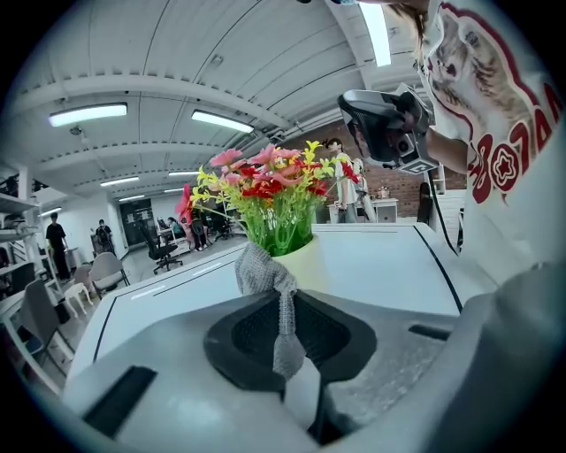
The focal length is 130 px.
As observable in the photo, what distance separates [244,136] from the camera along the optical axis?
10.065 ft

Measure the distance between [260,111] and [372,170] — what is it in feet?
8.339

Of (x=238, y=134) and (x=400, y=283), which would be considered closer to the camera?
(x=400, y=283)

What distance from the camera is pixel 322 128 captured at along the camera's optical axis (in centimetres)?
264.9

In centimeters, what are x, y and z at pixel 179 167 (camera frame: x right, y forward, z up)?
(-395.9, 408.2, 214.9)

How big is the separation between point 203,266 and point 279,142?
12.567 ft

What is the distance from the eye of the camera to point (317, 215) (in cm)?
277.8

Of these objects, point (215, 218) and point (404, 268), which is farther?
point (215, 218)

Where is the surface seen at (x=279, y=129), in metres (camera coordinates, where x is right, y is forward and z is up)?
(-0.116, 2.896, 2.340)

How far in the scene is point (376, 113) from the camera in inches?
5.58

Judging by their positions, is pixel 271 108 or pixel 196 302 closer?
pixel 196 302

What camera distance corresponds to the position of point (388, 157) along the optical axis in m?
0.176

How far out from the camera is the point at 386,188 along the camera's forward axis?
7.001ft

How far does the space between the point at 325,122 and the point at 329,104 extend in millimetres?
451

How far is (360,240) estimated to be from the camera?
13.55 inches

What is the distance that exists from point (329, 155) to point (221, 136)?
9.193 feet

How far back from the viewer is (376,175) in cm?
228.3
